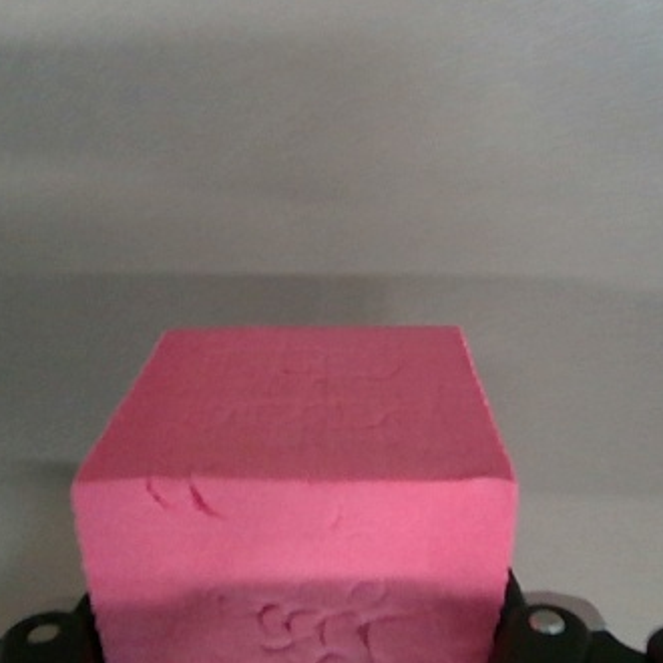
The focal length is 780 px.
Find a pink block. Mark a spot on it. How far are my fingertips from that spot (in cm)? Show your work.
Where the fingertips would meet: at (313, 547), depth ≈ 16.4 cm
Pink block: at (294, 493), depth ≈ 10.7 cm
Ahead = object depth − fingertip depth = 10.7 − 16.4 = -5.7 cm
Right of the fingertips ≈ 0.1 cm
Down from the fingertips ≈ -2.8 cm
Distance = √(ahead² + right² + down²) = √((-5.7)² + 0.1² + (-2.8)²) = 6.4 cm
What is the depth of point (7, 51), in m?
0.207
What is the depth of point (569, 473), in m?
0.230
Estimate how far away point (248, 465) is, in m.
0.110
